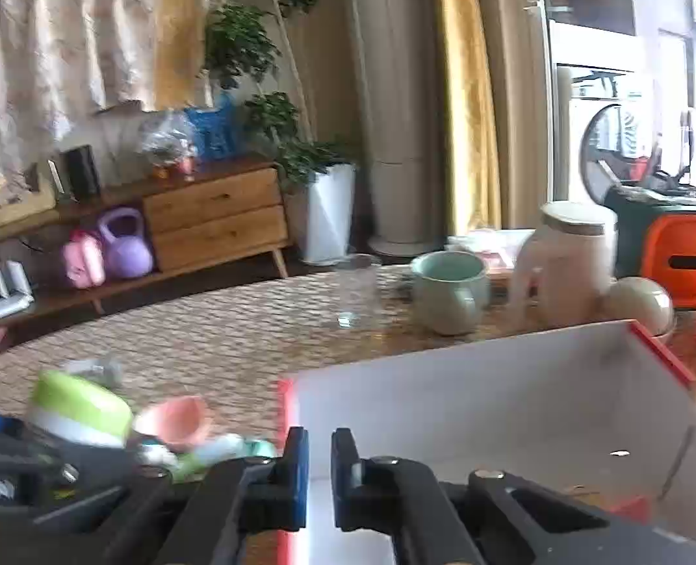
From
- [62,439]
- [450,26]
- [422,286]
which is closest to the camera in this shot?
[62,439]

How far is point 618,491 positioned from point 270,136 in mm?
1767

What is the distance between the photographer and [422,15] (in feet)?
5.142

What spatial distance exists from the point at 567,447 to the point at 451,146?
1424 mm

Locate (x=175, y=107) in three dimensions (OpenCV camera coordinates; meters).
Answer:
(-0.650, -0.685, 1.695)

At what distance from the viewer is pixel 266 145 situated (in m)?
1.889

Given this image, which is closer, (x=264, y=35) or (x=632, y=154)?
(x=264, y=35)

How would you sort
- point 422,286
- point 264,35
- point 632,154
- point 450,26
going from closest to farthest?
1. point 422,286
2. point 450,26
3. point 264,35
4. point 632,154

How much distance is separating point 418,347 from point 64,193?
5.745ft

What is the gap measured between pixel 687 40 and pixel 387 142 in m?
1.880

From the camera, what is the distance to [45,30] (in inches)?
54.30

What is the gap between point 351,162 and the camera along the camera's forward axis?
6.149 ft

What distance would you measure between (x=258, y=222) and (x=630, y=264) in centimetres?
144.2

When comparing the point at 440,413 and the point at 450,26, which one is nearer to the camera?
the point at 440,413

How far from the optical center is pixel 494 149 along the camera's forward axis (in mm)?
1669

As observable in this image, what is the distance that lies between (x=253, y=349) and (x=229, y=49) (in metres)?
1.427

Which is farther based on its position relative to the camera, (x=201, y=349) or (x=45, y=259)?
(x=45, y=259)

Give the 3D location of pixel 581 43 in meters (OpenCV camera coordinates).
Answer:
(0.938, -0.976, 1.614)

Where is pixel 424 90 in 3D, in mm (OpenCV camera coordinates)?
(287, -714, 1686)

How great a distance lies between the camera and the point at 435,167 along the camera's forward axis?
1803mm

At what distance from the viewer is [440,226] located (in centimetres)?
188.9

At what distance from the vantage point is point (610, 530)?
61mm

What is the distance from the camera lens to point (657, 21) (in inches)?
69.70
